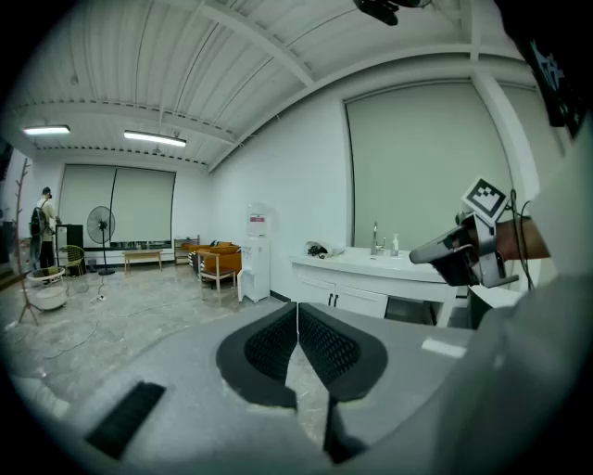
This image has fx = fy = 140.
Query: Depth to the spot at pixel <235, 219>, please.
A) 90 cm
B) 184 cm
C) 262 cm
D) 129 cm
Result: C
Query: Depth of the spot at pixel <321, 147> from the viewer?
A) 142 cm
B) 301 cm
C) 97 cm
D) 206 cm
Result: A
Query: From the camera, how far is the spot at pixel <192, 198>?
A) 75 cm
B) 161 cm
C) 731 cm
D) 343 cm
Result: D
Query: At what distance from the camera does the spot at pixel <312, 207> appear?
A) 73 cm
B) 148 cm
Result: B
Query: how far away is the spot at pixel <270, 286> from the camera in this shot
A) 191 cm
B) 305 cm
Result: A
